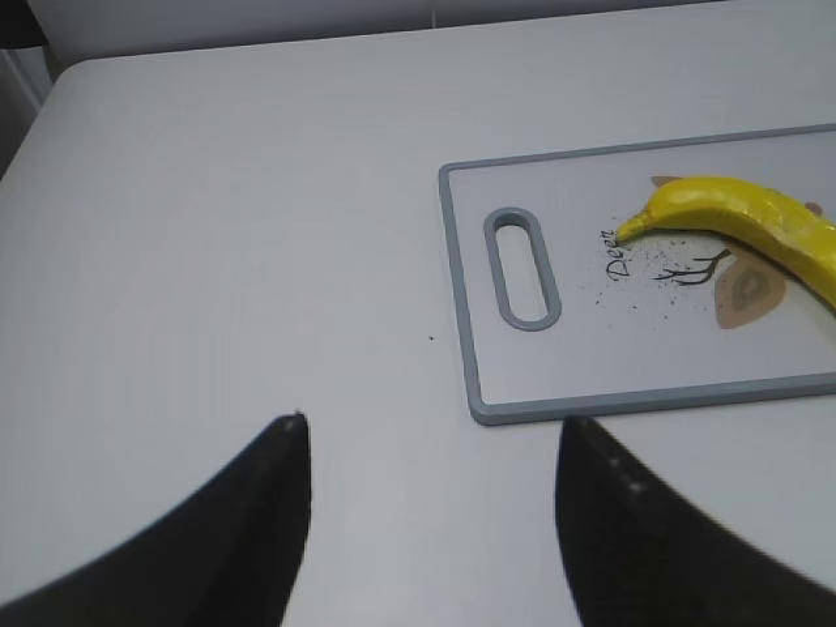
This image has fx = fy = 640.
The side-to-side move that centers the gripper on the banana near (745, 216) is 19.5 centimetres to the right.
Measured sideways from the fingers, the position of the board near (460, 315) is 2.2 centimetres to the right.
Measured from the camera, the banana near (745, 216) is 39.5 centimetres away.
